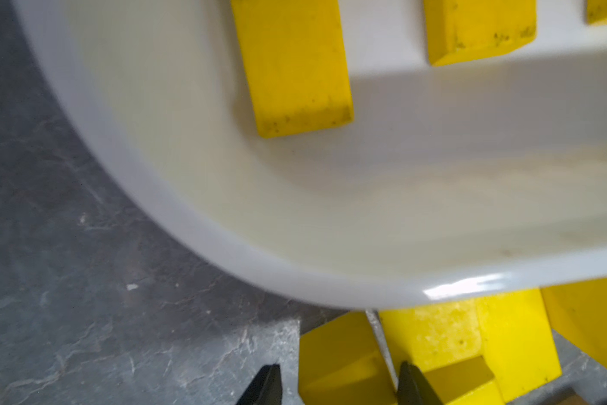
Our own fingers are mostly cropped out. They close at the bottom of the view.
axial distance tip to the yellow block @ (285, 2) (centimetres) ... 3.3
side shift to align with the yellow cube @ (345, 379) (centimetres) ... right by 0.3
planar gripper move to the yellow block @ (285, 2) (centimetres) ... left by 1.4; up by 10.2
